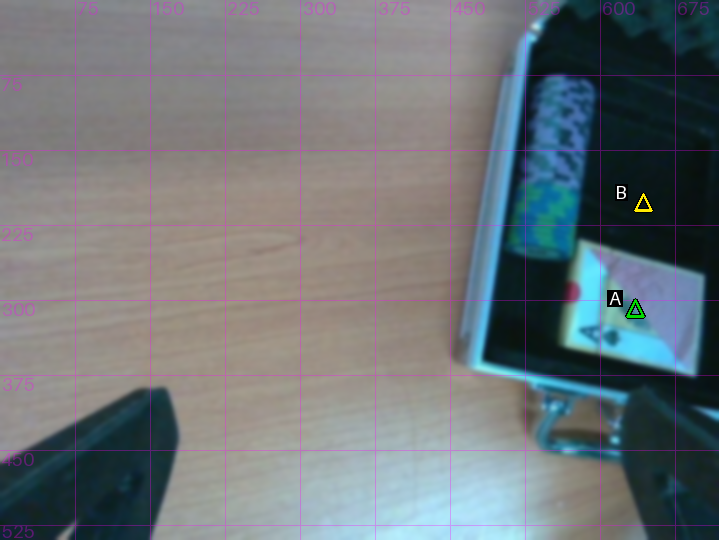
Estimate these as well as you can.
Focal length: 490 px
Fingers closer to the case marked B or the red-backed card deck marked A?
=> the red-backed card deck
